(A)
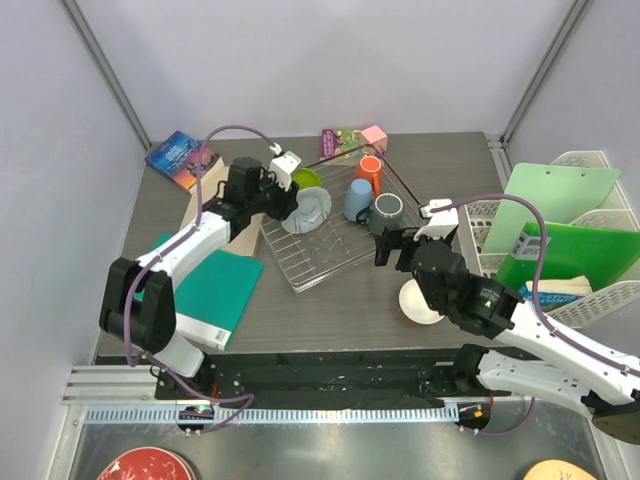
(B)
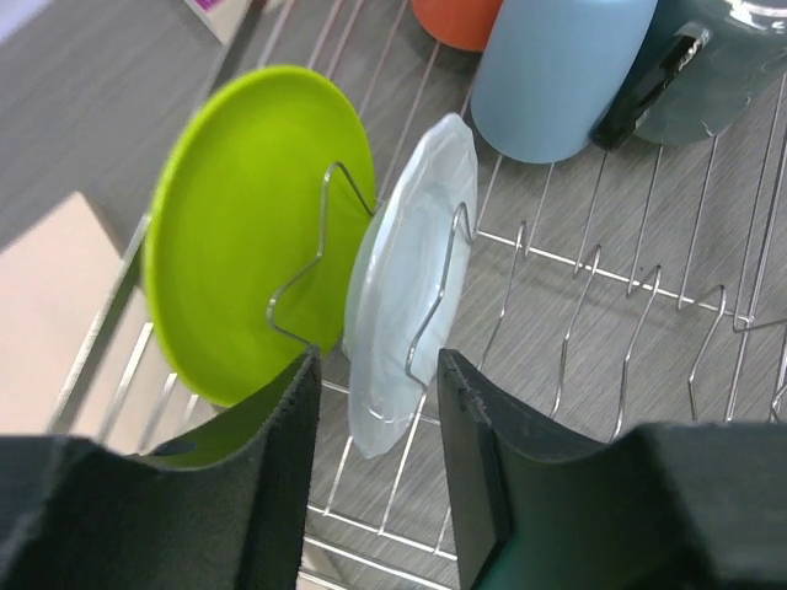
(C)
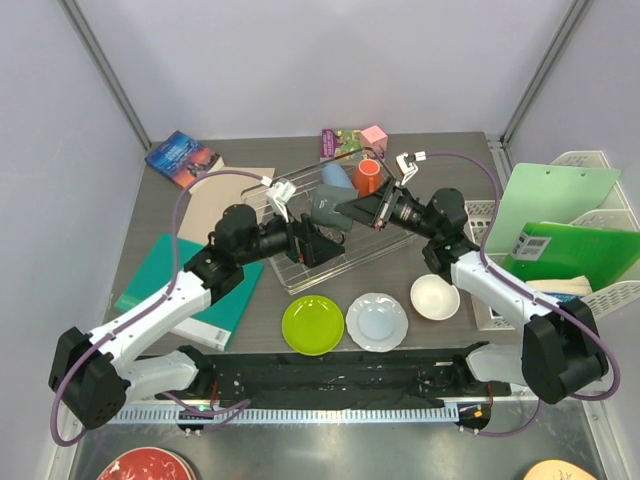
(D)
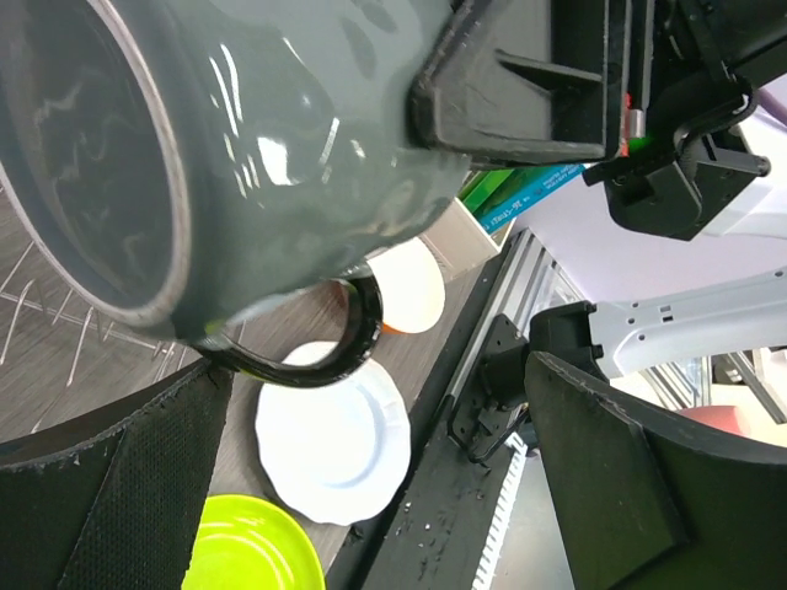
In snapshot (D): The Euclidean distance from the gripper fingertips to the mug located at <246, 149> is 3 in.
